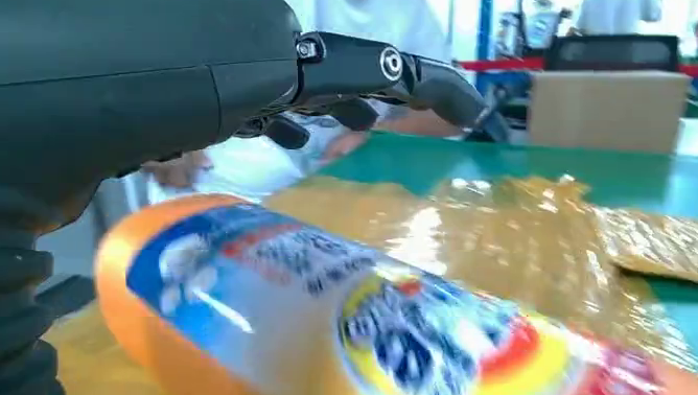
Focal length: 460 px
Prompt: How distant is point (642,44) from point (605,130), in centimetres?
Response: 136

Prompt: What depth would a depth sensor at the camera report for point (642,44), in centimetres?
Response: 173

Prompt: What's the length of the vector from point (672,144) to point (575,122), in centimetres?
Response: 13

Prompt: Compare the depth of point (605,130) and point (625,64); which is closer to the camera?
Response: point (605,130)

Prompt: Give the depth of point (550,93) relative to the camera. I need it in centimetres.
Response: 70

Prompt: Tell me the distance from the camera to point (672,144). I need it in centimetres.
Response: 65

